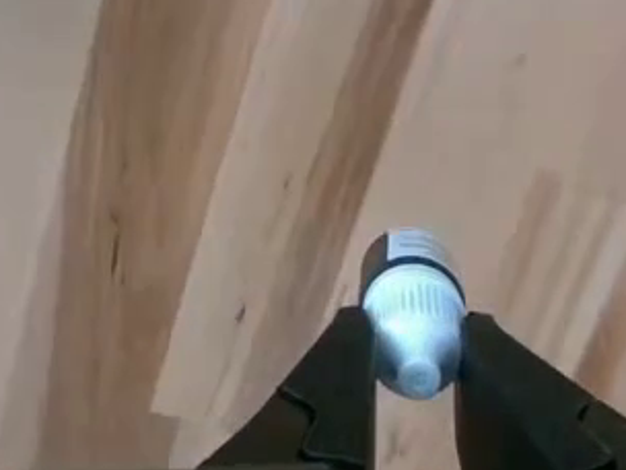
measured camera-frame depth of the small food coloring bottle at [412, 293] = 10.3 centimetres.
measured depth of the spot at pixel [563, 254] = 21.3 centimetres.
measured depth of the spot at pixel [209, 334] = 21.8 centimetres.
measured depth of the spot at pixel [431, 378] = 9.3 centimetres.
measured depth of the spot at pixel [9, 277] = 21.2 centimetres.
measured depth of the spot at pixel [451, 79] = 19.9 centimetres.
